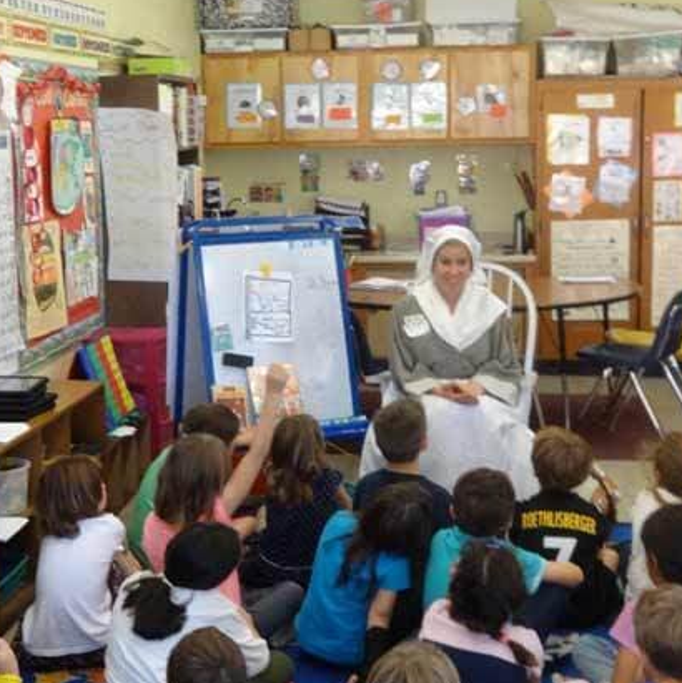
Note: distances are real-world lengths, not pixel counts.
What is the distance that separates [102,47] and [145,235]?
942 mm

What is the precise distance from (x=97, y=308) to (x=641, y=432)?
2872mm

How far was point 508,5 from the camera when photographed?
713 cm

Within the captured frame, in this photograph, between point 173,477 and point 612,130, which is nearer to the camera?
point 173,477

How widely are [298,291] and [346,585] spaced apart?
1809 mm

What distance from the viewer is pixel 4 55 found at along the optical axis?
4.29m

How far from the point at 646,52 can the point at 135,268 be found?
11.6ft

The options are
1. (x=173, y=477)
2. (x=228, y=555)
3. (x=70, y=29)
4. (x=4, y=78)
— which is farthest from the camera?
(x=70, y=29)

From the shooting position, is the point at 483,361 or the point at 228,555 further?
the point at 483,361

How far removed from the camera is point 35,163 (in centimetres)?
458

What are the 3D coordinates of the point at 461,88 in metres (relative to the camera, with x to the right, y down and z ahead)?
(0.76, -1.58, 7.08)

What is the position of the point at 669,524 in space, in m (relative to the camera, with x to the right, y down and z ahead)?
(0.80, 0.44, 2.82)

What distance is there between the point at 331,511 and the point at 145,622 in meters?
1.11

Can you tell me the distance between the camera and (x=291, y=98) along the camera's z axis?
7200 mm

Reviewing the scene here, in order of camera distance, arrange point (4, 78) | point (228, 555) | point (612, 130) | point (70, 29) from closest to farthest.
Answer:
point (228, 555) → point (4, 78) → point (70, 29) → point (612, 130)

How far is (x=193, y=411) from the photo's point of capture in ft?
13.0

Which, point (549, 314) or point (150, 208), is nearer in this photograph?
point (150, 208)

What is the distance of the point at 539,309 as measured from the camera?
19.9 feet

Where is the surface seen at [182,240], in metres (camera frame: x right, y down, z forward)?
(-0.71, -0.46, 5.12)

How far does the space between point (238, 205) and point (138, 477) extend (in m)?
3.09

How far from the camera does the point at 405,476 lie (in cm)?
353

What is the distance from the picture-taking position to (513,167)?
7617 millimetres

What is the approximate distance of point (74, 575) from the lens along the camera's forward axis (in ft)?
10.9
